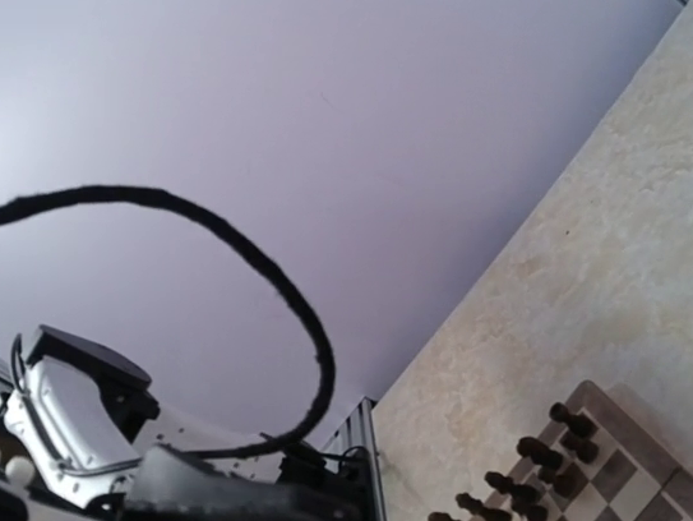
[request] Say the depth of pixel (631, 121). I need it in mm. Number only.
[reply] 726
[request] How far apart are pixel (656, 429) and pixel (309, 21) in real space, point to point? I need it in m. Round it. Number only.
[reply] 0.61
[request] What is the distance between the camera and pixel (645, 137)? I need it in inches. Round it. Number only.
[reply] 27
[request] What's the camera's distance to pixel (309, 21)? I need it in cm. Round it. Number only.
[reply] 79
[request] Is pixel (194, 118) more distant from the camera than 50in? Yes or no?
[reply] No
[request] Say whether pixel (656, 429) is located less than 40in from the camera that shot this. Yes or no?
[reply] Yes
